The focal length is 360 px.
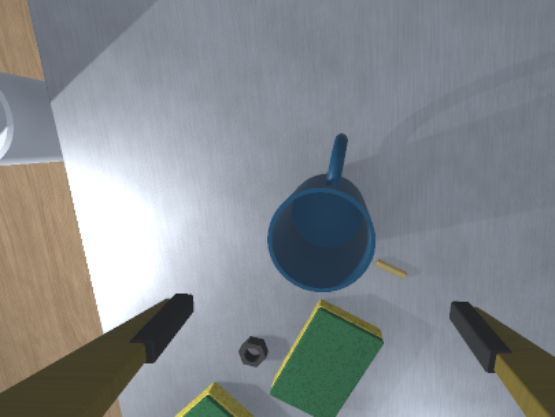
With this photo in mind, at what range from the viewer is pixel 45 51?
1.190 ft

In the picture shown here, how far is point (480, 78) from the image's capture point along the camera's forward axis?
11.59 inches

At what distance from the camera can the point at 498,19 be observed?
0.28 m

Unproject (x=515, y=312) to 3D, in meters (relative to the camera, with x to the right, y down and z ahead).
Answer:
(0.241, 0.104, 0.322)

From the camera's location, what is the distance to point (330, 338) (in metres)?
0.34

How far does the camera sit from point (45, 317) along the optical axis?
4.079 ft

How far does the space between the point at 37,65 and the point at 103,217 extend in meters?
0.93

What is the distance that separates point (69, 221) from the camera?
1.16 metres

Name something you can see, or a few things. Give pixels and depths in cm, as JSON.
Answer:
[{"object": "sponge", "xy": [326, 361], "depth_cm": 34.1}, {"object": "nut", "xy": [251, 357], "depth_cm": 37.7}, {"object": "mug", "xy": [324, 231], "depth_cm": 34.0}]

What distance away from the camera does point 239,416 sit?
1.247ft

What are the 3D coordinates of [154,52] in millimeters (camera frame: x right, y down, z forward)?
(-105, -136, 344)

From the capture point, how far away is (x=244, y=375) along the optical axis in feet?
1.28
